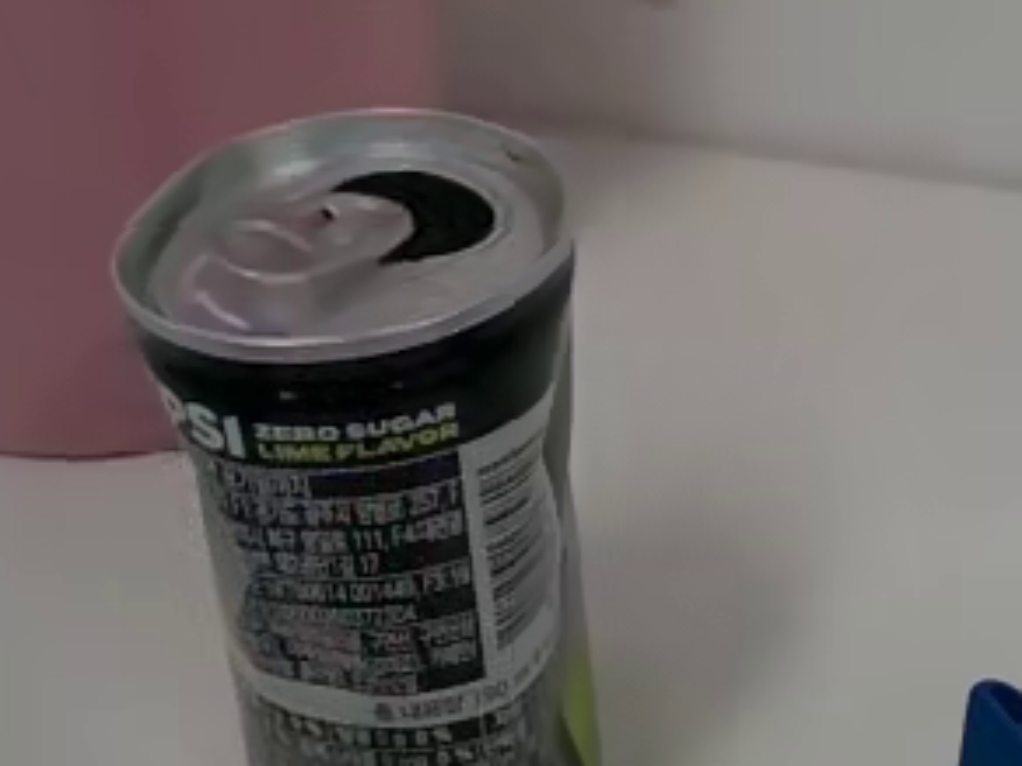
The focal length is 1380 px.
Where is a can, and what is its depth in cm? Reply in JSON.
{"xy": [369, 383], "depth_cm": 13.8}
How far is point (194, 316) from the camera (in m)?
0.145
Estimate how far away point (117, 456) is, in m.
0.293
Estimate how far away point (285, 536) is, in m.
0.150
